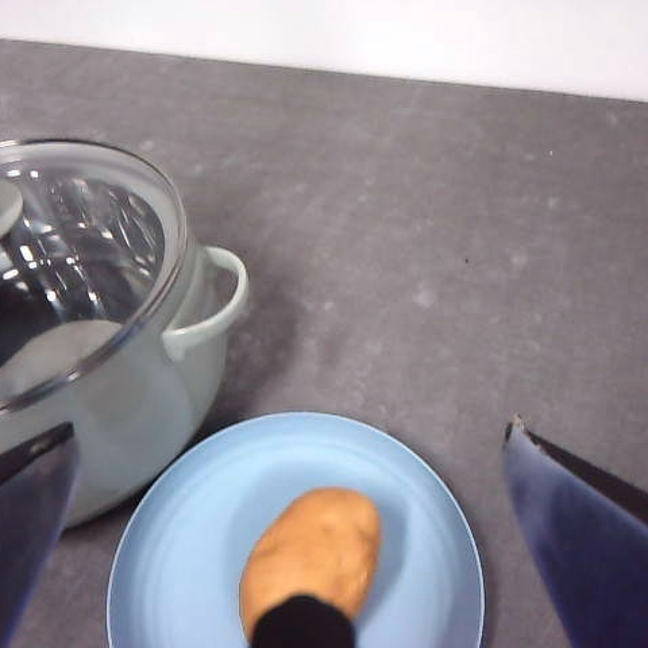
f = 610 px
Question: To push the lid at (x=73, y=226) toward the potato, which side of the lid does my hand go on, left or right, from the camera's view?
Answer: Left

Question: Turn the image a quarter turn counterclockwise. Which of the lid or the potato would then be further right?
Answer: The potato

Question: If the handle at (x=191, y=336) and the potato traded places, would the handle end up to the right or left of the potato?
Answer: Right

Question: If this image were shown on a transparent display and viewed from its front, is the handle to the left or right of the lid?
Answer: Right

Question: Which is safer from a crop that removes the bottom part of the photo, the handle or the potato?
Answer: The handle

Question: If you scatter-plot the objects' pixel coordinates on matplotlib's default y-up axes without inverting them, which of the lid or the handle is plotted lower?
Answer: The lid

